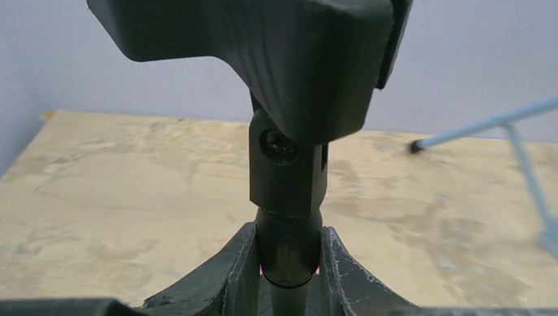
The spot at [7, 109] — depth, in millimetres? Number only.
Answer:
497
Along the viewing direction, how far away is the spot at [107, 47], in millimetres? Number only.
Answer:
494
Measure how far the spot at [107, 47] and the spot at [239, 151] are from each other. Report lengths in millimetres. Number only.
Answer:
221
The spot at [301, 78] and the spot at [349, 242]: which one is nearer to the camera?
Answer:
spot at [301, 78]
What's the range from the camera to the spot at [247, 274], in millimetres? Number only.
Answer:
100
